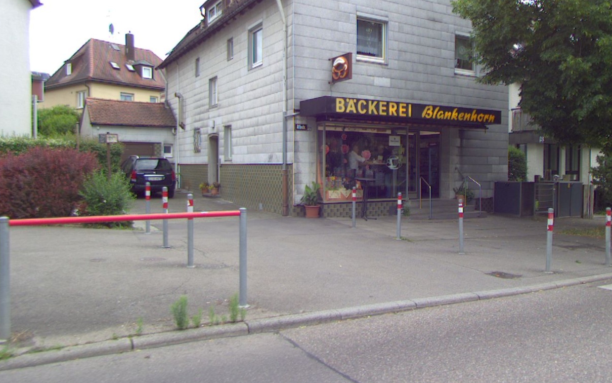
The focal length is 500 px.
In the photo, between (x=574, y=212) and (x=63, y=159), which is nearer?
(x=63, y=159)

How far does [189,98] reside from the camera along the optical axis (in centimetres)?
2176

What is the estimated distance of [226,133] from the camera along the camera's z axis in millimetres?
18425

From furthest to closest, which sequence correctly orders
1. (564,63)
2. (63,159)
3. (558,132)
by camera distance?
1. (558,132)
2. (63,159)
3. (564,63)

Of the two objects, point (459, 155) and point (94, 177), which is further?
point (459, 155)

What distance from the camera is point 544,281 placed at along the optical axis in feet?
22.3

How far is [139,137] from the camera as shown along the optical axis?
23564mm

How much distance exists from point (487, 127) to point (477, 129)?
1.80 ft

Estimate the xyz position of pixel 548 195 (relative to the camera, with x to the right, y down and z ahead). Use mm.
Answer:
(8747, 129, 17586)

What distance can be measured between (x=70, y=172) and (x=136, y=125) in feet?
43.7

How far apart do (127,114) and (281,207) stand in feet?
40.9

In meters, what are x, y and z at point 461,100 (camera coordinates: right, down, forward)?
(5.27, -2.97, 16.62)

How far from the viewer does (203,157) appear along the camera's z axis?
20531 millimetres

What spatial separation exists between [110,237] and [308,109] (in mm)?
6592

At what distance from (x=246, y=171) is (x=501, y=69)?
27.9 feet

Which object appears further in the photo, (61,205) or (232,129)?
(232,129)

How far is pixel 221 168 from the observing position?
18587mm

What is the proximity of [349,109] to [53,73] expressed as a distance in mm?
35210

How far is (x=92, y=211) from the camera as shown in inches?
422

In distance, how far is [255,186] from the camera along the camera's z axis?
15.8m

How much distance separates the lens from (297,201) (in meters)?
13.9

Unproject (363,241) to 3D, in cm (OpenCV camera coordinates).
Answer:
(111, 93, 962)

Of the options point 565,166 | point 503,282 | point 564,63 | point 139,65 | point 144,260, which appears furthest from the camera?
point 139,65
